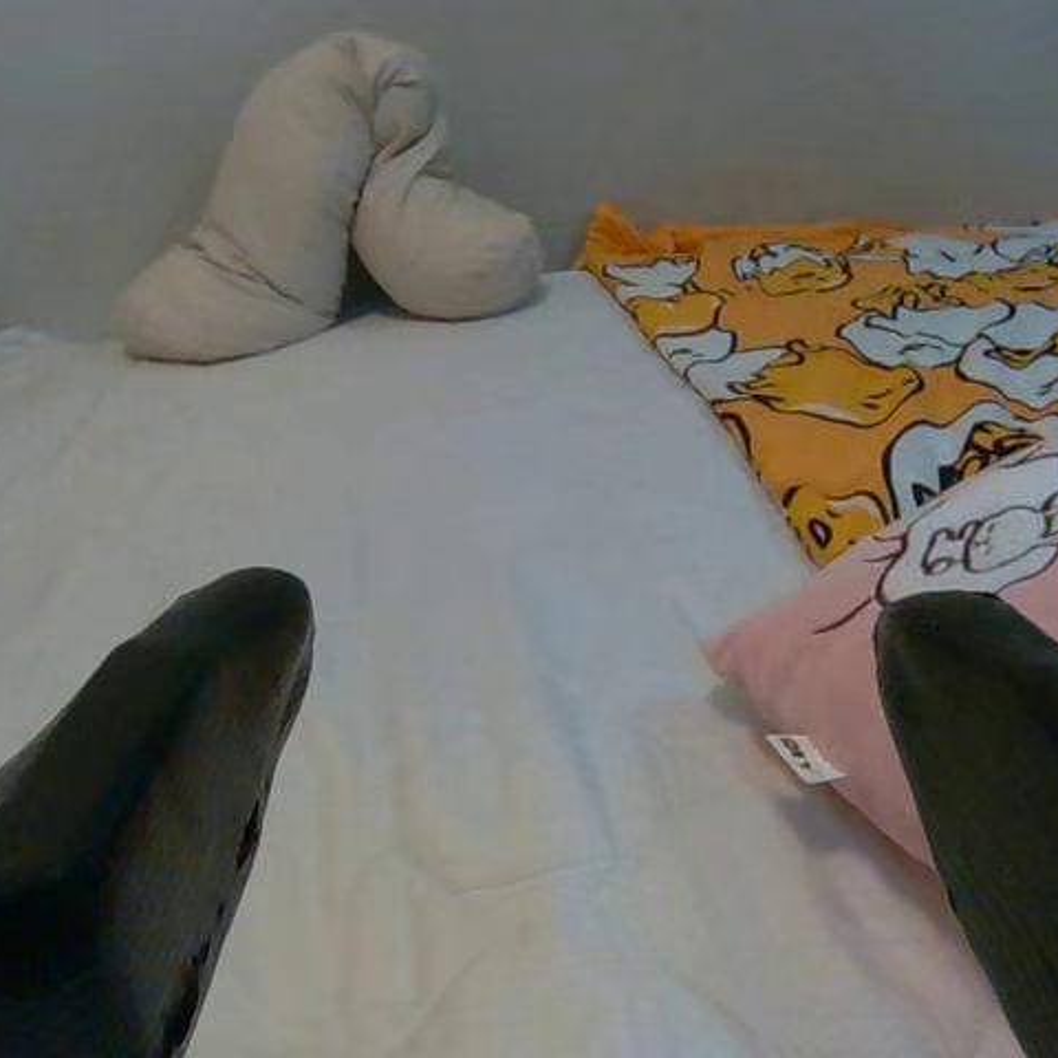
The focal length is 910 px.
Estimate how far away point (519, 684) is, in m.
0.427
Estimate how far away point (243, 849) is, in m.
0.087
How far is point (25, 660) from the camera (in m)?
0.489
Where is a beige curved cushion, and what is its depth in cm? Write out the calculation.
Position in the image: (331, 199)
Edge pixels: (291, 58), (334, 319)
Size in pixels = √((334 − 291)² + (319 − 58)²) = 265 px
True size ≈ 26.5 cm
Distance from the camera = focal length × true size / size in pixels = 910 × 26.5 / 265 = 91.0 cm
